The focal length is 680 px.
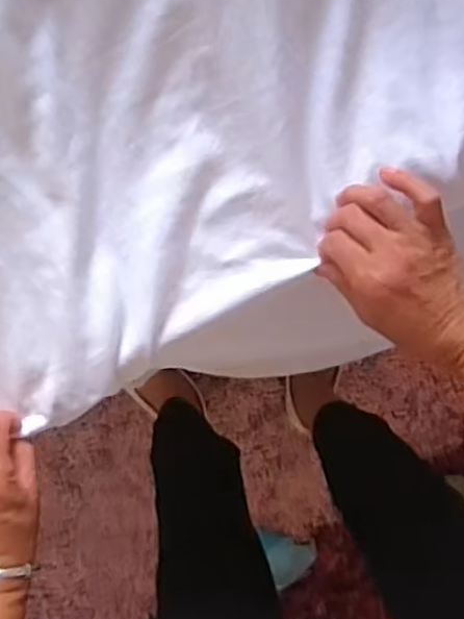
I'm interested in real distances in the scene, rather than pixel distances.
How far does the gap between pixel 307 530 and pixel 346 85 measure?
89.0 cm

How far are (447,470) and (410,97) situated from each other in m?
0.859

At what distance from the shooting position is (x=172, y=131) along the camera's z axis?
0.509m

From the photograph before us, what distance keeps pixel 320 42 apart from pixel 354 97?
0.158 feet

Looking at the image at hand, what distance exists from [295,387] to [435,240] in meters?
0.668

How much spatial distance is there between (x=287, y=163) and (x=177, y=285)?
0.410 feet

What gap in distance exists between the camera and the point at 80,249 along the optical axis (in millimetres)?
512

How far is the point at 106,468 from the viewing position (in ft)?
3.852

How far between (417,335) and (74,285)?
0.243 m

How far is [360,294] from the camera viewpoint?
1.560 ft

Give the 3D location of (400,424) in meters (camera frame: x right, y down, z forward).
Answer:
(0.260, 0.167, 1.193)

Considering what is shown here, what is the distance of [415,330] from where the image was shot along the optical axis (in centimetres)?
47.3

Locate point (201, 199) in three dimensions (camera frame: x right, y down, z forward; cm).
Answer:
(-2.4, -8.7, 52.2)

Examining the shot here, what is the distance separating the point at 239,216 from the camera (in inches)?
20.57

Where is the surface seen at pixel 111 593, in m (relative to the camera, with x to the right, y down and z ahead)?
(-0.205, 0.447, 1.213)

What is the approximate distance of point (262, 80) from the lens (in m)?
0.492

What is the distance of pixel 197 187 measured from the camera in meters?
0.519

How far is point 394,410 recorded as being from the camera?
1189 mm
